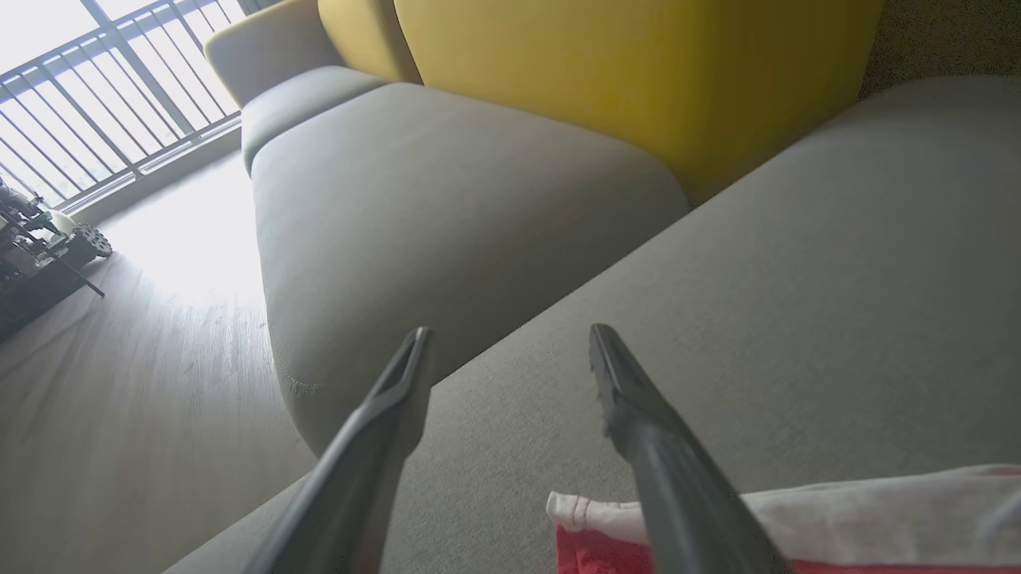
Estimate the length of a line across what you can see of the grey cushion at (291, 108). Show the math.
Real span ≈ 48.7 cm
Opposite edges: (242, 140), (352, 69)
Span in pixels = √((352 - 242)² + (140 - 69)²) = 131 px
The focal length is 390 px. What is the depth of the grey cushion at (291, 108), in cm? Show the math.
Depth = focal length · real span / span in pixels = 390 · 48.7 / 131 = 145.0 cm
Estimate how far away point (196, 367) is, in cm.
99.3
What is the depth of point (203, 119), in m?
2.431
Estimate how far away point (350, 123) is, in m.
0.952
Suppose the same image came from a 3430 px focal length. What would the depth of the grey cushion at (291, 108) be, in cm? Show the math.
Depth = focal length · real span / span in pixels = 3430 · 48.7 / 131 = 1275.1 cm
